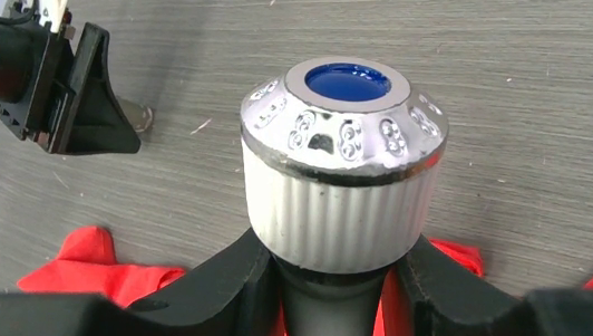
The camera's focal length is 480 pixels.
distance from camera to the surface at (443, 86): 31 centimeters.
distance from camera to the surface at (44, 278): 45 centimeters.
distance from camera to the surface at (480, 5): 31 centimeters.
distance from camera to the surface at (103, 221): 47 centimeters.
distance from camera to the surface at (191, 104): 44 centimeters.
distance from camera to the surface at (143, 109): 46 centimeters.
